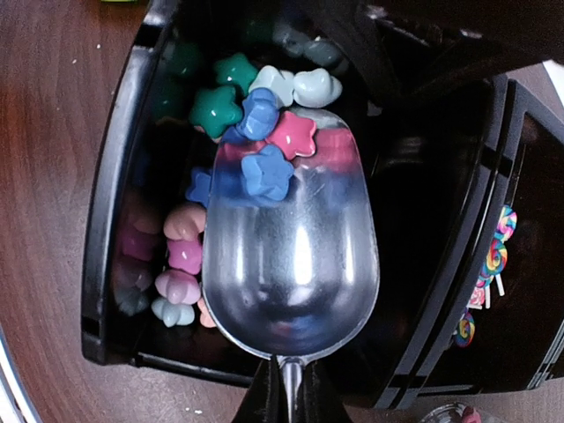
Distance from camera to the spot at pixel column 35, row 253 minus distance to the tray @ column 113, row 185: what is it? Answer in centimetres.
~7.5 cm
What's the distance from my viewpoint to the scoop @ column 291, row 256? Answer in centimetres.
~10.2 cm
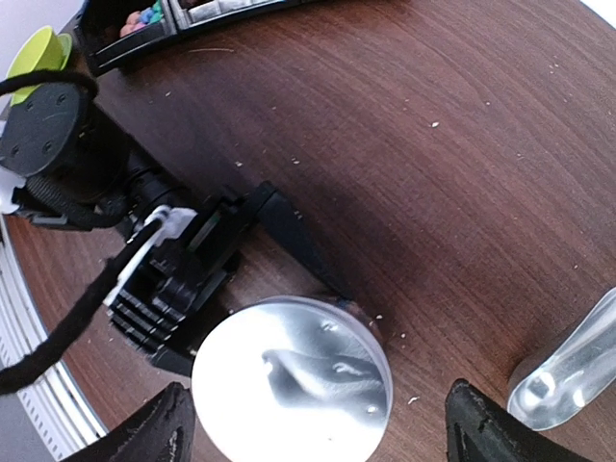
Distance from camera to the spot at pixel column 144, row 384 minus distance to the spot at pixel column 134, row 426: what is it? Answer in centimetres.
~17.8 cm
What's the distance from my viewpoint to the spot at pixel column 297, row 188? Answer in centimetres.
~24.5 cm
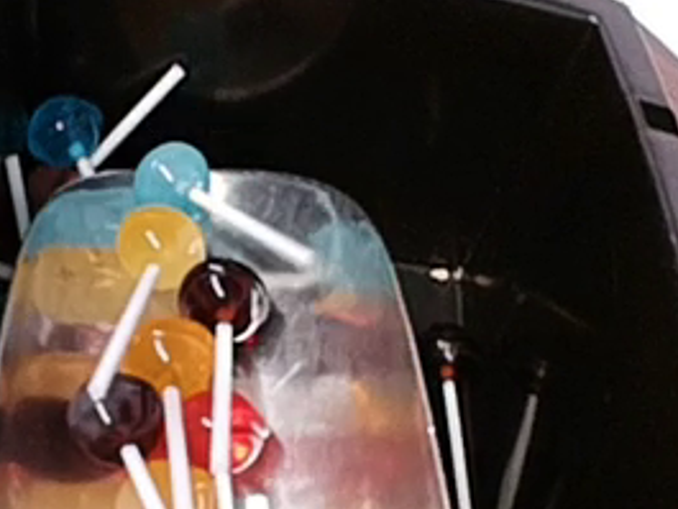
Distance from camera to the spot at pixel column 83, row 49 minus distance to the scoop @ column 205, row 482: what is it? Answer in centimetres.
~3.7 cm
What's the distance from my viewpoint to the spot at pixel column 469, row 49? Answer in centimetres.
~16.0 cm
